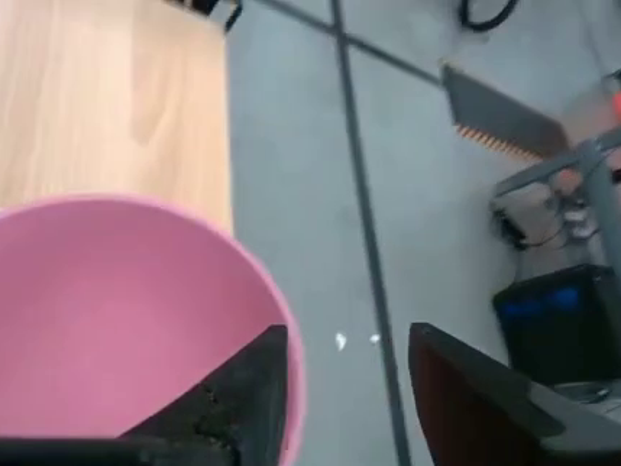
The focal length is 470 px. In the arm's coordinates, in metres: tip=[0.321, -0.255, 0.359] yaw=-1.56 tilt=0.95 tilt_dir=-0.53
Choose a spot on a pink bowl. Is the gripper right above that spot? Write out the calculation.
Pink bowl: at (34, 295)
Where the gripper would land: (104, 413)
Gap right in the image ≈ -0.055 m
Gap up in the image ≈ 0.044 m
Image right, in the arm's axes = (cos(yaw), sin(yaw)) = (cos(-1.56), sin(-1.56)) = (0.011, -1.000)
Image up, in the arm's axes = (-sin(yaw), cos(yaw)) = (1.000, 0.011)
Move = gap right · image right + gap up · image up = -0.055 · (0.011, -1.000) + 0.044 · (1.000, 0.011) = (0.043, 0.055) m
New position = tip + move = (0.321, -0.255) + (0.043, 0.055) = (0.364, -0.200) m
Length of the move = √(0.043² + 0.055²) = 0.070 m
Lined up (within 0.02 m)? 0.070 ≥ 0.02, so no
